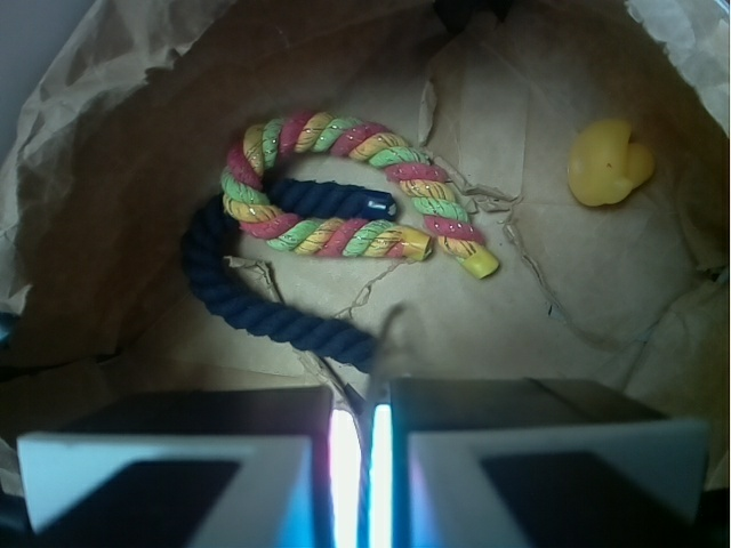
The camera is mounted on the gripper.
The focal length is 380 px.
the keys seen at (x=392, y=333) distance to camera = 7.2in.
the yellow rubber duck seen at (x=610, y=162) est. width = 1.2in.
the keys seen at (x=392, y=333) ↔ the yellow rubber duck seen at (x=610, y=162) distance = 4.6in.
